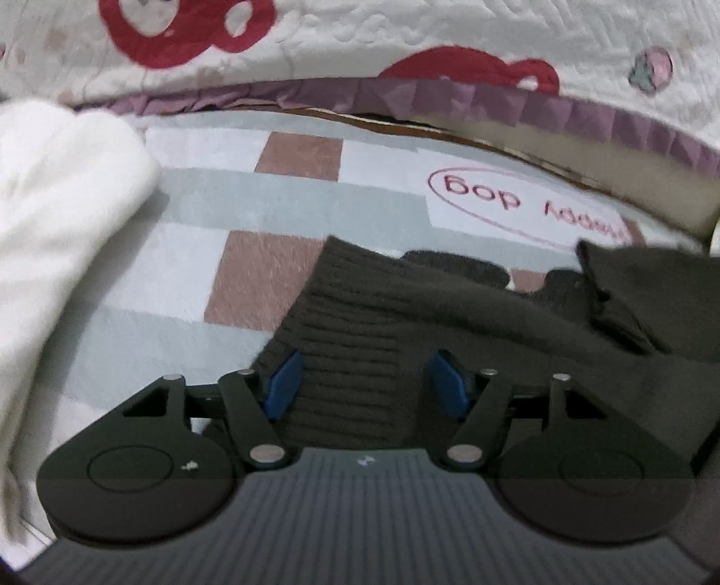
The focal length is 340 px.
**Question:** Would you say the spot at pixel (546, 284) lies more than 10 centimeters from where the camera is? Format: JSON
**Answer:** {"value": true}

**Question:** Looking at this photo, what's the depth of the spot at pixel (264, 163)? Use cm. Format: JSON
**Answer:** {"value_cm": 25.5}

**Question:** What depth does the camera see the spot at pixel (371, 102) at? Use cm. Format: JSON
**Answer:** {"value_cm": 31.3}

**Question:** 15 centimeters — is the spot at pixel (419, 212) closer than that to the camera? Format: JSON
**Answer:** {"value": false}

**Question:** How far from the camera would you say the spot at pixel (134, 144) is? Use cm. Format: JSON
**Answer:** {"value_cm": 17.8}

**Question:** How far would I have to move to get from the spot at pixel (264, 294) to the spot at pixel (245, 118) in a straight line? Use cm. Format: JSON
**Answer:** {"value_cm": 20.4}

